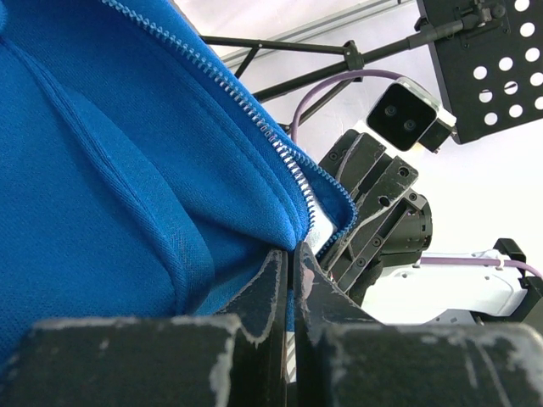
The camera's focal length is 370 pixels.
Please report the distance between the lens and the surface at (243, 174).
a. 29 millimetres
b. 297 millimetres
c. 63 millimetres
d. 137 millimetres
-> d
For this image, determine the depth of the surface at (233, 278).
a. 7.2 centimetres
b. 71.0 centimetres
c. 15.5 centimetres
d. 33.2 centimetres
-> c
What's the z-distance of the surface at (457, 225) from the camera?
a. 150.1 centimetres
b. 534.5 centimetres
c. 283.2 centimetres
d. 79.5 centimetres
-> d
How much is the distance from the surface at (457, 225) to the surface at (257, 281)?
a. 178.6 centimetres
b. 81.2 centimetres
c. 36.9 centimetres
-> b
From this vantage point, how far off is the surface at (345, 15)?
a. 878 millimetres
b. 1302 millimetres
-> a
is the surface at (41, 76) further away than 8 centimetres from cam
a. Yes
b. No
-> a
